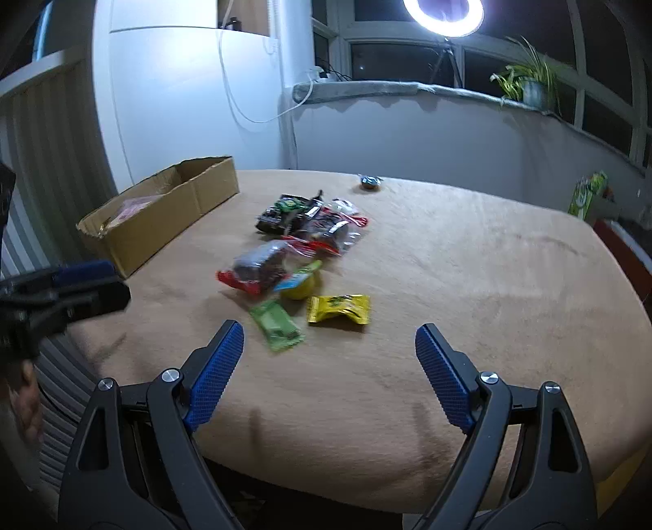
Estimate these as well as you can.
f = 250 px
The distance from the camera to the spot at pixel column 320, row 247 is 23.0 cm.
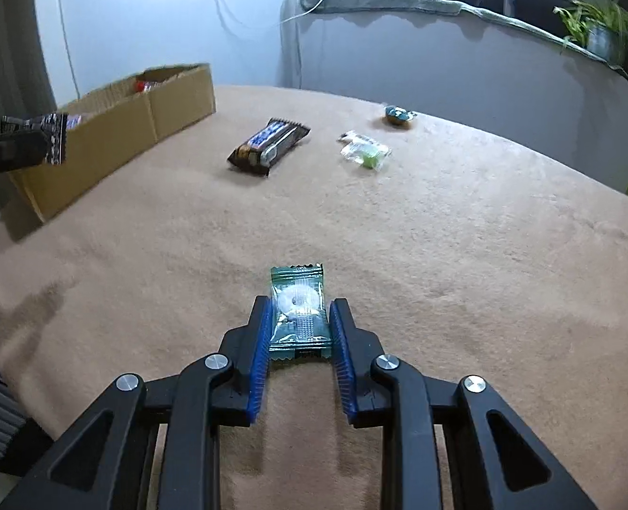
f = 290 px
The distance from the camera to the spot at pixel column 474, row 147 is 26.5 cm.
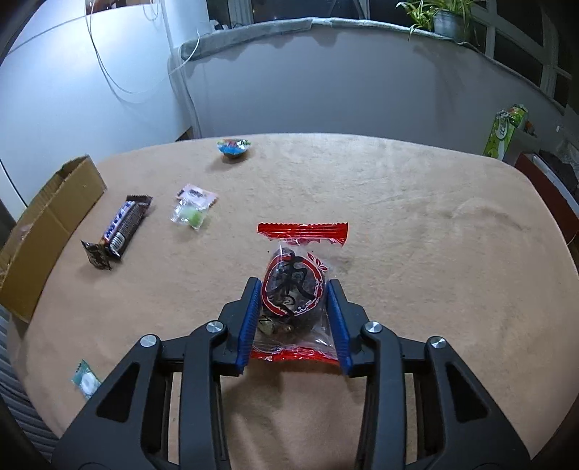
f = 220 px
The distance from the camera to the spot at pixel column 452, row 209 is 17.0 cm.
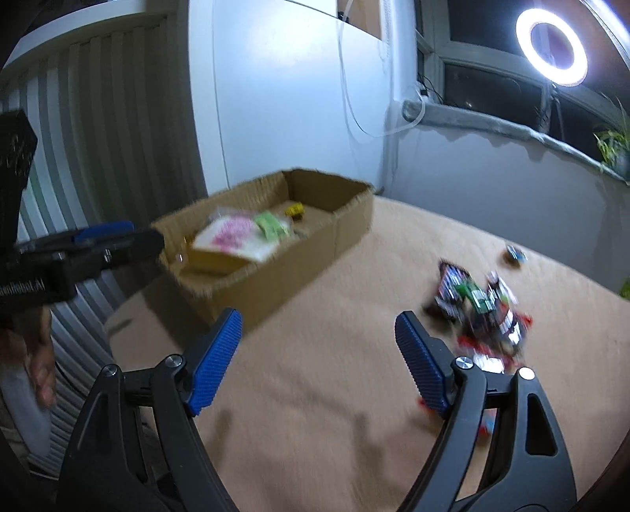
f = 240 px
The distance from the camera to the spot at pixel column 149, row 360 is 16.5 cm.
